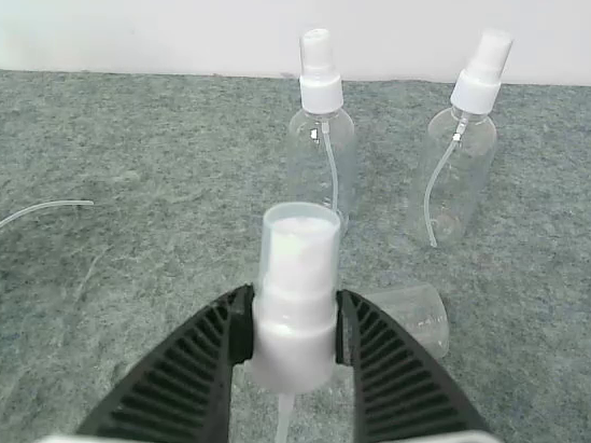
The breadth of the bottle near column 458, row 151 is about 34 mm.
The distance between the camera and the bottle near column 458, row 151 comes out to 243 mm.
In this image, the depth of the thin tube near column 3, row 223 is roughly 318 mm.
